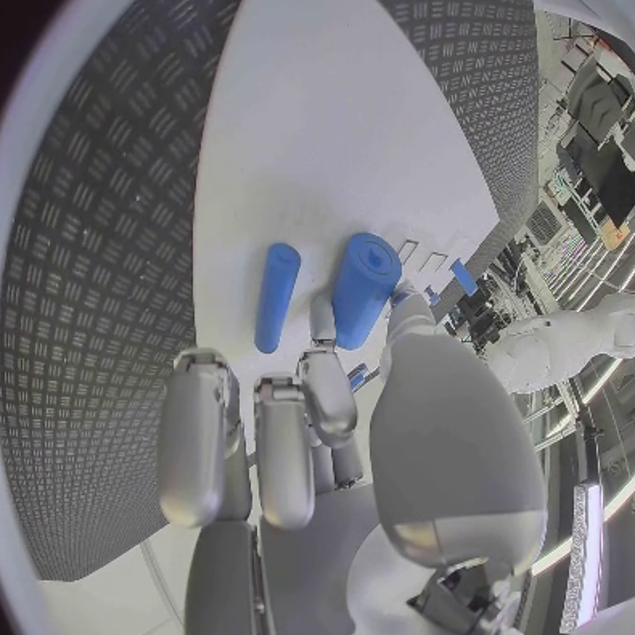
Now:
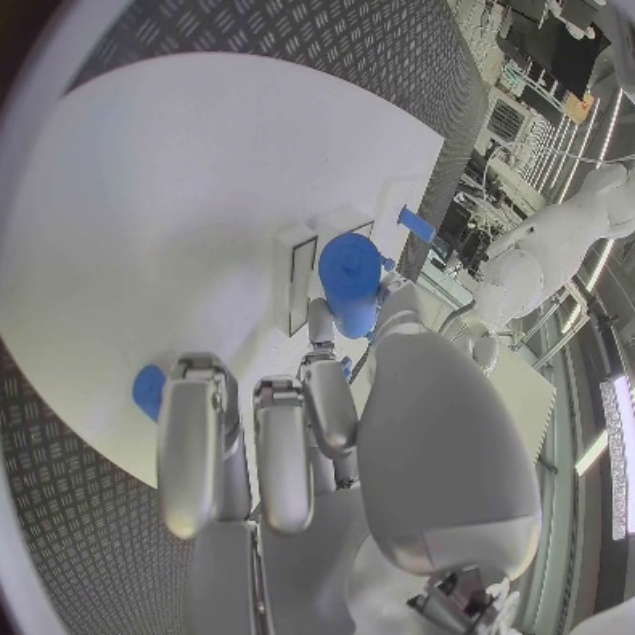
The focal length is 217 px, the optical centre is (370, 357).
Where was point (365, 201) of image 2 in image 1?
[441, 238]
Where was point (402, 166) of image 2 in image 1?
[469, 225]
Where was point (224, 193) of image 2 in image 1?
[394, 168]
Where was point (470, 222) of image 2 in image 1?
[488, 302]
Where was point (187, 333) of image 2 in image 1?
[319, 243]
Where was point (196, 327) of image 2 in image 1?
[326, 244]
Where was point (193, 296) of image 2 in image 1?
[340, 219]
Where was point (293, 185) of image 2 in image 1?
[420, 196]
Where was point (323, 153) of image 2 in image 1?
[441, 187]
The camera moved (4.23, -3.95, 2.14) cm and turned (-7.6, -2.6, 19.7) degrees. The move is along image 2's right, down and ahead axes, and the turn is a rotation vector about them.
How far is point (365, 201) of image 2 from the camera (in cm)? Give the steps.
Match in image 1: (441, 238)
Lens distortion: too large to triangulate
Estimated depth ~ 15.6 cm
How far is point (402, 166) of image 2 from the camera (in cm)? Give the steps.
Match in image 1: (469, 225)
Lens distortion: too large to triangulate
Estimated depth ~ 17.8 cm
